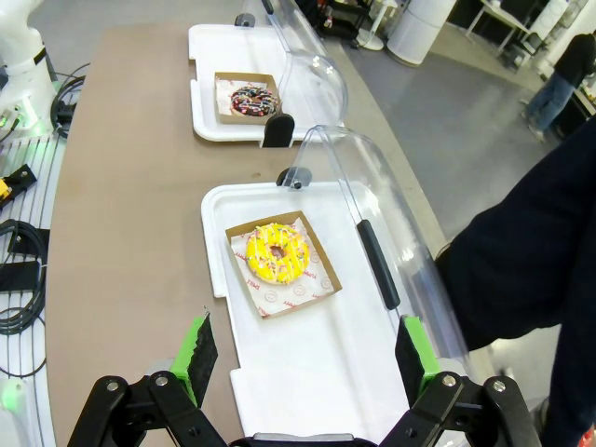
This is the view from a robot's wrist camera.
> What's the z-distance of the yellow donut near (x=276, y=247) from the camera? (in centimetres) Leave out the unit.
48.7
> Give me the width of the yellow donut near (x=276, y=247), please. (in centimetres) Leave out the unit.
9.2
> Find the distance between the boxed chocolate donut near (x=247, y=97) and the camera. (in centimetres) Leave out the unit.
62.7
